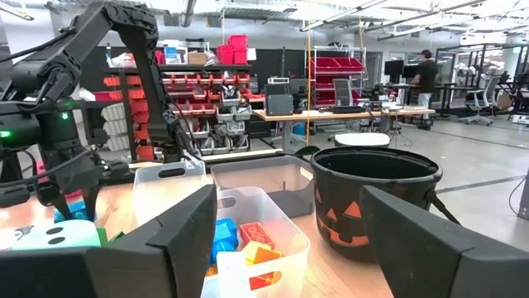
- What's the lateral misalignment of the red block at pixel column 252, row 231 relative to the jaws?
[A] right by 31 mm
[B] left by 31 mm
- B
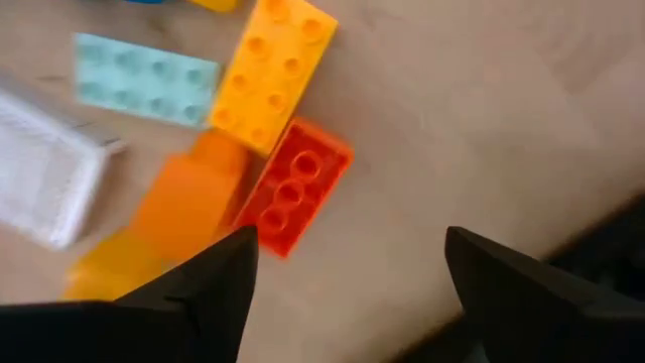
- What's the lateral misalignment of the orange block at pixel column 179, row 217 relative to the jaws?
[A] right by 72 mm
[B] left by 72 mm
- B
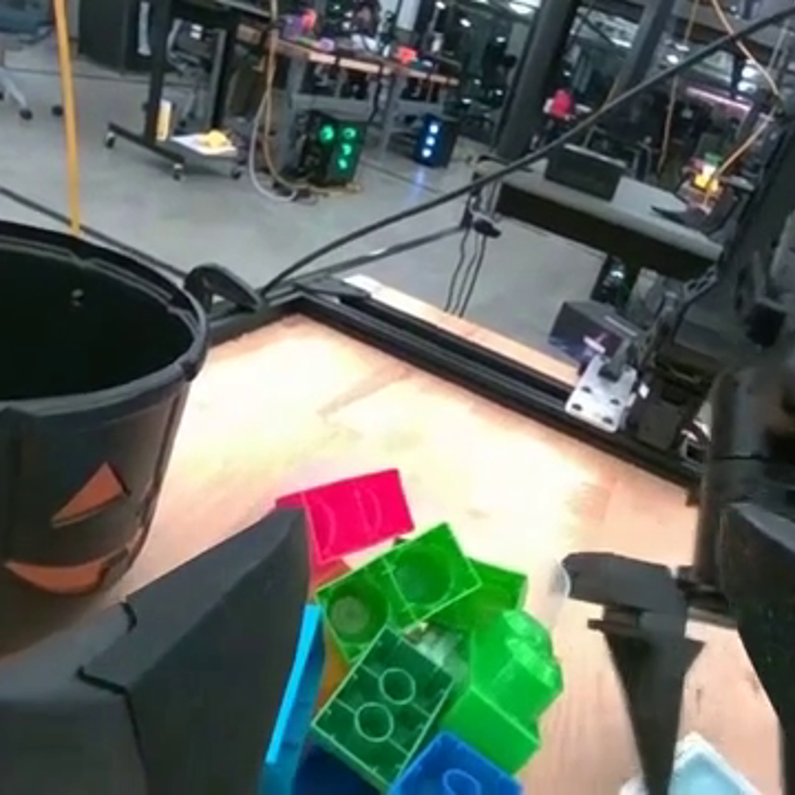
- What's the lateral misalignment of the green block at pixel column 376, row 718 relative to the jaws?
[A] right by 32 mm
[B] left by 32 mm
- B
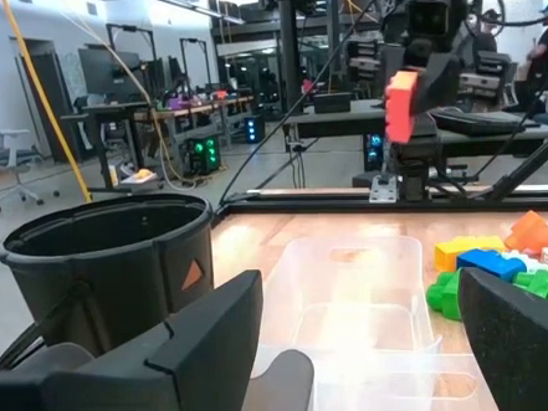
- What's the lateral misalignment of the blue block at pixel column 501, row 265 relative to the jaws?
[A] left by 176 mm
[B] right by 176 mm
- B
